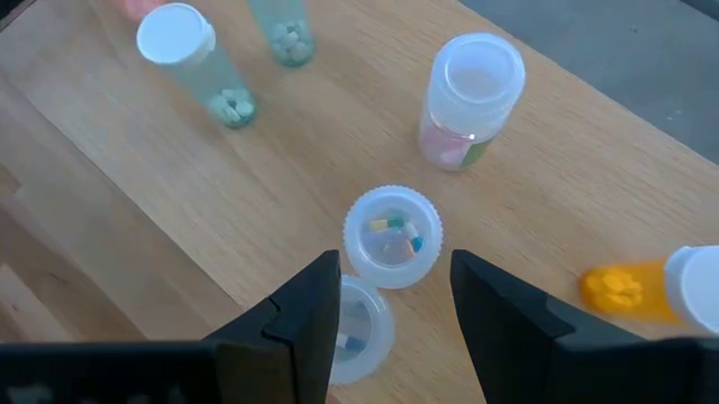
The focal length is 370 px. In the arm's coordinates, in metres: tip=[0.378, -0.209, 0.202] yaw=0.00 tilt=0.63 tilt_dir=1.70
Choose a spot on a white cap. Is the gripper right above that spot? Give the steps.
White cap: pixel (692, 264)
Spot straight below the gripper: (402, 264)
Offset right in the picture ≈ 0.084 m
Offset up in the picture ≈ 0.000 m
Picture right, in the arm's axes = (cos(yaw), sin(yaw)) = (cos(0.00), sin(0.00)) = (1.000, 0.000)
Picture up, in the arm's axes = (-sin(yaw), cos(yaw)) = (0.000, 1.000)
Move = offset right * picture right + offset up * picture up = 0.084 * (1.000, 0.000) + 0.000 * (0.000, 1.000) = (0.084, 0.000) m
Target = tip + move = (0.378, -0.209) + (0.084, 0.000) = (0.462, -0.209) m
Length of the move = sqrt(0.084^2 + 0.000^2) = 0.084 m
Lined up (within 0.02 m)? 0.084 >= 0.02, so no
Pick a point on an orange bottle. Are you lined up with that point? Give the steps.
Orange bottle: pixel (618, 287)
Spot straight below the gripper: (402, 264)
Offset right in the picture ≈ 0.089 m
Offset up in the picture ≈ -0.006 m
Picture right, in the arm's axes = (cos(yaw), sin(yaw)) = (cos(0.00), sin(0.00)) = (1.000, 0.000)
Picture up, in the arm's axes = (-sin(yaw), cos(yaw)) = (0.000, 1.000)
Move = offset right * picture right + offset up * picture up = 0.089 * (1.000, 0.000) + (-0.006) * (0.000, 1.000) = (0.089, -0.006) m
Target = tip + move = (0.378, -0.209) + (0.089, -0.006) = (0.467, -0.215) m
Length of the move = sqrt(0.089^2 + (-0.006)^2) = 0.089 m
Lined up (within 0.02 m)? 0.089 >= 0.02, so no
